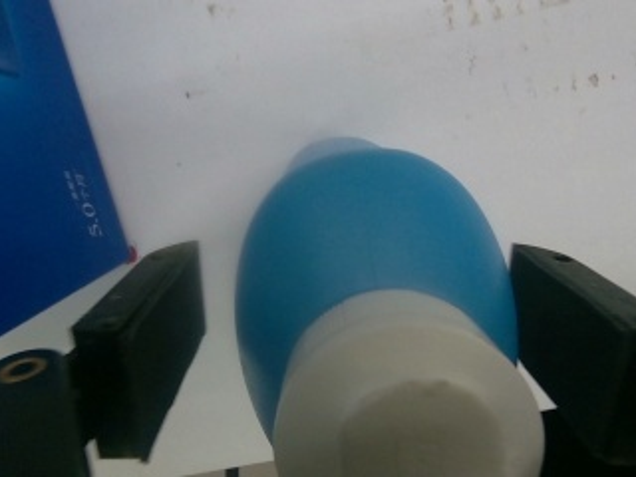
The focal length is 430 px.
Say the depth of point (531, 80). 221mm
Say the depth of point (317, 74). 215mm
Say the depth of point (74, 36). 208mm
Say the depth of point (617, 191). 239mm
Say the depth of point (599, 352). 74mm
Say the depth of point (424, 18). 211mm
